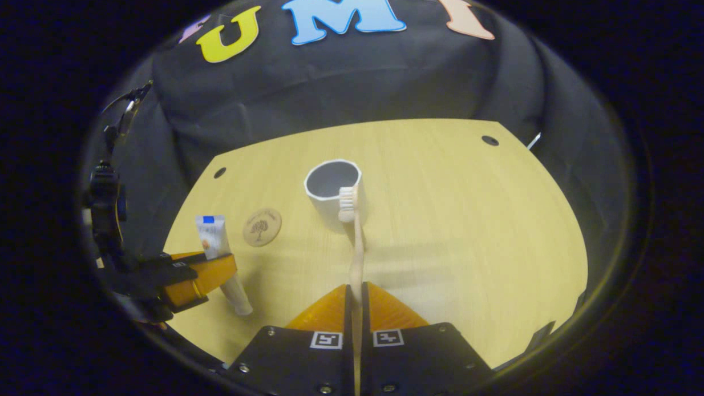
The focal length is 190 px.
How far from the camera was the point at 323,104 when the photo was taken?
53.7 cm

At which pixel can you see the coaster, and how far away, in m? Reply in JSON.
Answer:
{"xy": [262, 226], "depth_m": 0.341}

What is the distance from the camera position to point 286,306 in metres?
0.23

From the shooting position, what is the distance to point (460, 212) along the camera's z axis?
289mm

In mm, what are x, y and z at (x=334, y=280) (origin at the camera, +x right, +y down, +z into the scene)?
(-28, 142, 252)

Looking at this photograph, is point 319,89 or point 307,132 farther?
point 307,132

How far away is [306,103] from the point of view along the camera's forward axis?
1.760 feet

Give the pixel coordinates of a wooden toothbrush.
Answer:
(356,248)

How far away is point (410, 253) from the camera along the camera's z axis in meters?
0.26

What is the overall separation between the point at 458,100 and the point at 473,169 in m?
0.31

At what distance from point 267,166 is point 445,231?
48.6cm

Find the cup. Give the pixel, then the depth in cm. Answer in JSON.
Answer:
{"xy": [332, 185], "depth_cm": 30.7}

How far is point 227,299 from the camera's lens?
0.24 meters

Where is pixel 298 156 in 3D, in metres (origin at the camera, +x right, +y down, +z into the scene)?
(-0.154, -0.136, 0.495)

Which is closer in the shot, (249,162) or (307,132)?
(249,162)

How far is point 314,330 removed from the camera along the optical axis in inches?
2.86

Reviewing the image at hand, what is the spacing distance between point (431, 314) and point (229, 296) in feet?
0.92

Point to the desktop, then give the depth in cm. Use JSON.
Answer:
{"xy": [473, 230], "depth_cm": 25.9}

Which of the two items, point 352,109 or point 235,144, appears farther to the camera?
point 235,144

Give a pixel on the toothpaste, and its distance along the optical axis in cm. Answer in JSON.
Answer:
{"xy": [214, 237], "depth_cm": 16.3}

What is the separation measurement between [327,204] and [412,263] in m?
0.16

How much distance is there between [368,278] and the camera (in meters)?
0.25
